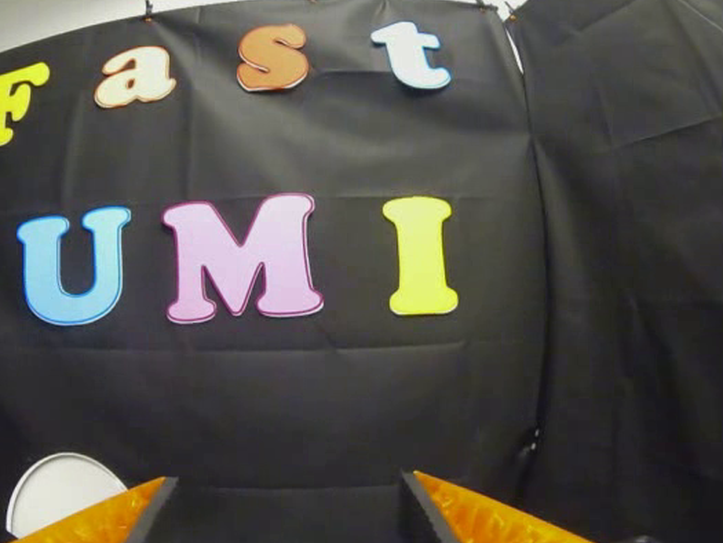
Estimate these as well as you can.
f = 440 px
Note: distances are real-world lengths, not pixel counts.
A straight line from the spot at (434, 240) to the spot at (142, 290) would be 71.7 cm long.
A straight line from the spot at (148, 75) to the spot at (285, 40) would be 40.5 cm long.
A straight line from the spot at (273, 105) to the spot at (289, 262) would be 47.5 cm long.
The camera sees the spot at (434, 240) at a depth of 107.5 cm.
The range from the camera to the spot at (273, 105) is 105.7 cm.
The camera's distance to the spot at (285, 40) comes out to 109.0 cm.
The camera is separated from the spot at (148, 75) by 101.7 cm.
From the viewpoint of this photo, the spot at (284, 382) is 98.8 cm away.
